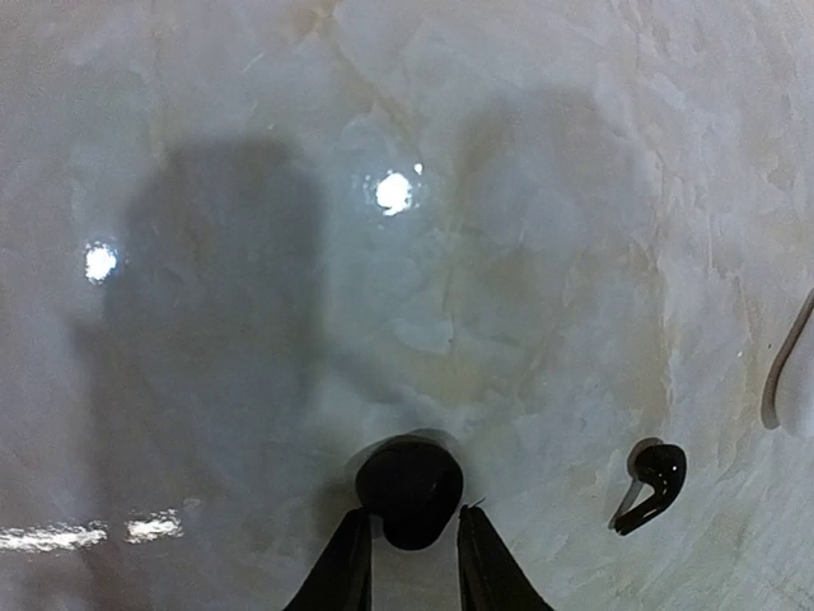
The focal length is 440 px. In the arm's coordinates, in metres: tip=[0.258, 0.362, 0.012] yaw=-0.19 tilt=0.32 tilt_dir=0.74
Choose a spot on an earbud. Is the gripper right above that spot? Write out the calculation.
Earbud: pixel (659, 465)
Where the gripper would land: (414, 527)
Gap right in the picture ≈ 0.070 m
Gap up in the picture ≈ 0.004 m
Picture right, in the arm's axes = (cos(yaw), sin(yaw)) = (cos(-0.19), sin(-0.19)) = (0.982, -0.189)
Picture up, in the arm's axes = (-sin(yaw), cos(yaw)) = (0.189, 0.982)
Move = gap right × picture right + gap up × picture up = 0.070 × (0.982, -0.189) + 0.004 × (0.189, 0.982) = (0.069, -0.009) m
New position = tip + move = (0.258, 0.362) + (0.069, -0.009) = (0.327, 0.353) m
Distance to move = √(0.069² + (-0.009)²) = 0.070 m
Lined up (within 0.02 m)? 0.070 ≥ 0.02, so no
